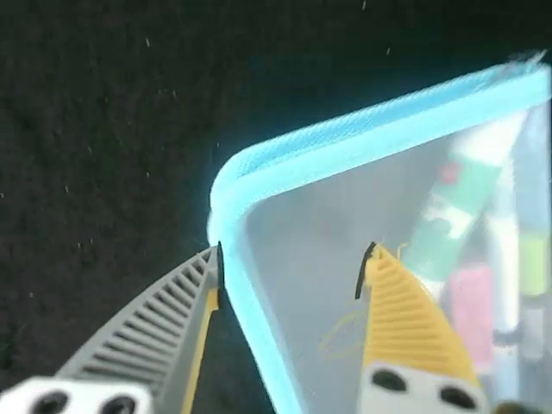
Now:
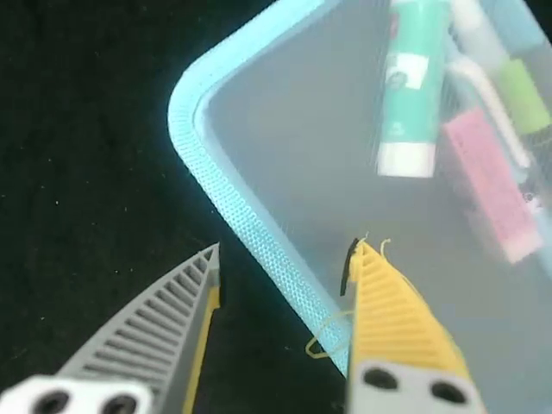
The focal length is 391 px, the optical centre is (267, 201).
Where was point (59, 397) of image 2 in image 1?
on the gripper
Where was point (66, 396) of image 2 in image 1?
on the gripper
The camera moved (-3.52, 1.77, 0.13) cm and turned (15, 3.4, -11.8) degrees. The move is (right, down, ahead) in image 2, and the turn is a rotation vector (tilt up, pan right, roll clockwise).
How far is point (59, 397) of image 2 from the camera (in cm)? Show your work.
Match in image 1: it moves with the camera, so can't triangulate
Depth by eye ≈ 7.3 cm
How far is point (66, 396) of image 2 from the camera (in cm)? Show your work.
Match in image 1: it moves with the camera, so can't triangulate
Depth by eye ≈ 7.3 cm
